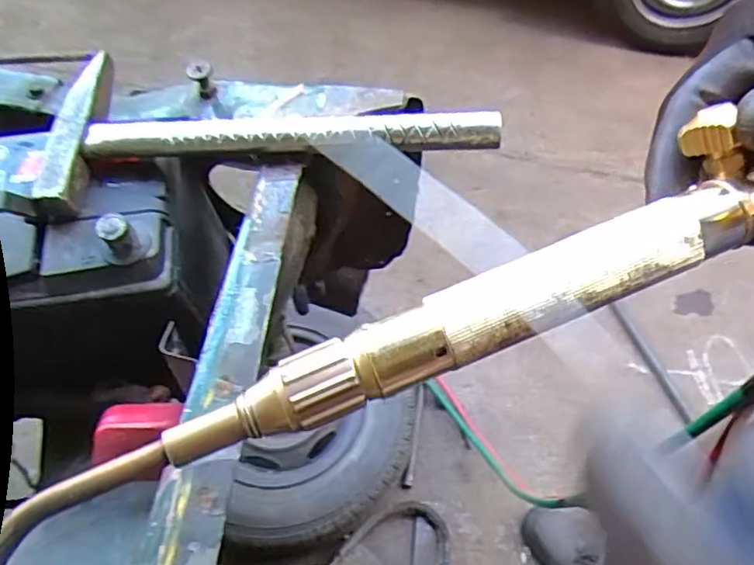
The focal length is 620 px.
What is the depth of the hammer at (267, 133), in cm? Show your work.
Edges: (32, 188), (503, 118)
Physical size across the view ≈ 30.2 cm
Size in pixels = √((503 − 32)² + (188 − 118)²) = 476 px
Distance = focal length × physical size ÷ size in pixels = 620 × 30.2 ÷ 476 = 39.3 cm
